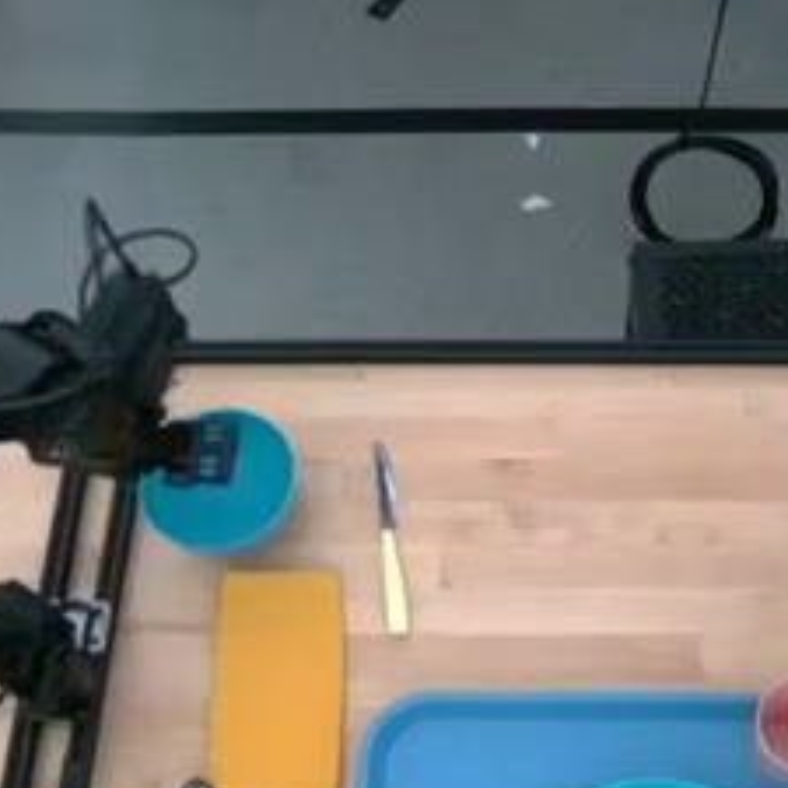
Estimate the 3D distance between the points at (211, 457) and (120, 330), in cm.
13.3
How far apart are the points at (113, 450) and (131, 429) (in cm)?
2.2
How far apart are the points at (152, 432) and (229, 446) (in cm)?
6.4
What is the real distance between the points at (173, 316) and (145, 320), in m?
0.03
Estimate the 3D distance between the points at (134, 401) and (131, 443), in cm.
3.4
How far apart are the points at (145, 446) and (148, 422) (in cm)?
2.1
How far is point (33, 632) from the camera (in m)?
0.90
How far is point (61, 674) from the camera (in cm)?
95.3
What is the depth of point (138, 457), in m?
0.93
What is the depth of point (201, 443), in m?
0.94
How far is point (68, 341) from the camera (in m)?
0.83
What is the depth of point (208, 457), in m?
0.93
